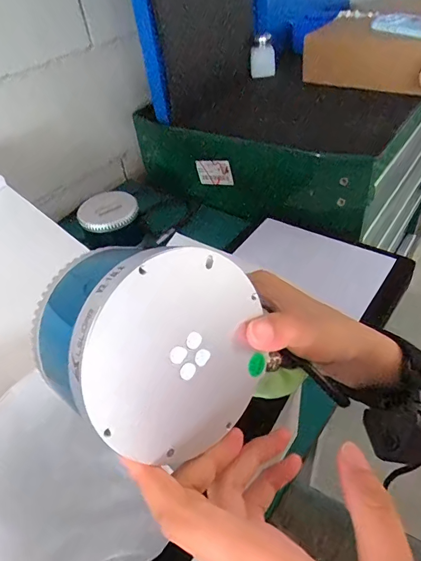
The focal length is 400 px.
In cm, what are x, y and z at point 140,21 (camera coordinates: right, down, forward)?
(-11.2, -41.4, 63.6)

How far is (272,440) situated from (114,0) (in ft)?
2.558

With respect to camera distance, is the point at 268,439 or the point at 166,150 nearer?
the point at 268,439

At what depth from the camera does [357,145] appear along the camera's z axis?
38.30 inches

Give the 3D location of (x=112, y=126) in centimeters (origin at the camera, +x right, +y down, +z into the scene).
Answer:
(-19.8, -31.1, 80.2)

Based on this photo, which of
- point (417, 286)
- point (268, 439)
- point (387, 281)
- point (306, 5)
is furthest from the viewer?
point (417, 286)

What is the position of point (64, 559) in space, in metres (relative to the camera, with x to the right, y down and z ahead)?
(-0.096, 0.183, 0.261)

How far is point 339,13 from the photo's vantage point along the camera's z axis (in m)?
0.882

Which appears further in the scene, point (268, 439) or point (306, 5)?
point (306, 5)

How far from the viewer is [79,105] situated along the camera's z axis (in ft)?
2.429

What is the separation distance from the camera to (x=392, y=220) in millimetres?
1305

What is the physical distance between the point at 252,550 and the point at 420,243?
1.705 meters

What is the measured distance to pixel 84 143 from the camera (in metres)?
0.776

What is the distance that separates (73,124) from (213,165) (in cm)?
27.7

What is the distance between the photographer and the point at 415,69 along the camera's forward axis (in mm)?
729

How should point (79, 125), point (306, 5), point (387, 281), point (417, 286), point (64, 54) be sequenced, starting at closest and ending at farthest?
1. point (387, 281)
2. point (64, 54)
3. point (79, 125)
4. point (306, 5)
5. point (417, 286)

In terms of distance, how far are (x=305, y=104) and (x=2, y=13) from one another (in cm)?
62.2

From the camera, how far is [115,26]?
0.719 metres

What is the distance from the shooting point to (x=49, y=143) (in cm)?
71.9

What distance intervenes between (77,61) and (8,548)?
0.725 metres

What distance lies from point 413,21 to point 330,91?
0.183 meters

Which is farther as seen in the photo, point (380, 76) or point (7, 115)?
point (380, 76)

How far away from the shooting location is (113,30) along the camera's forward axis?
720mm
